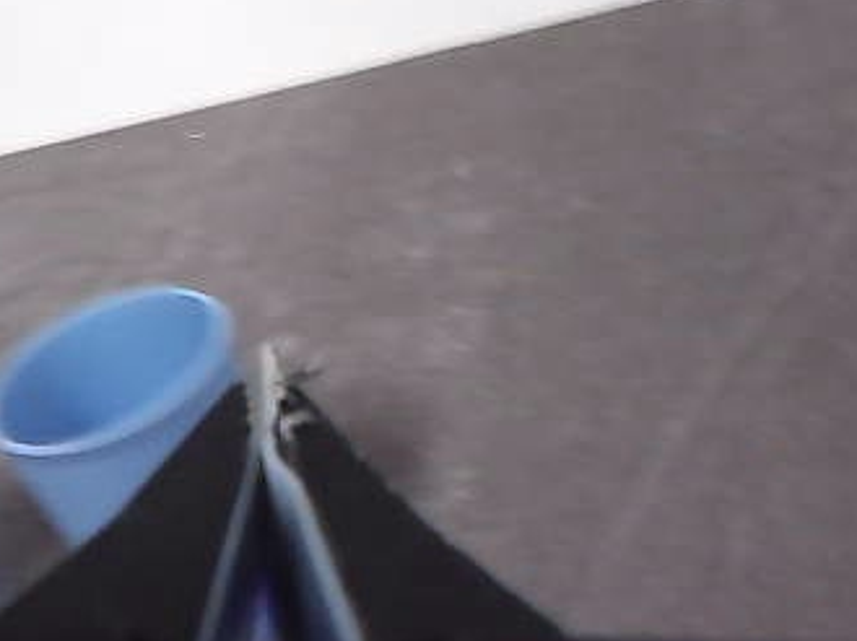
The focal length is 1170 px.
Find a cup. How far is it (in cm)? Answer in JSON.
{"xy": [105, 387], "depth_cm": 41.2}
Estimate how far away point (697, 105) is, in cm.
61.3
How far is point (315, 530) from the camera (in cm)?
9.5
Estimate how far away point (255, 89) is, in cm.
85.1
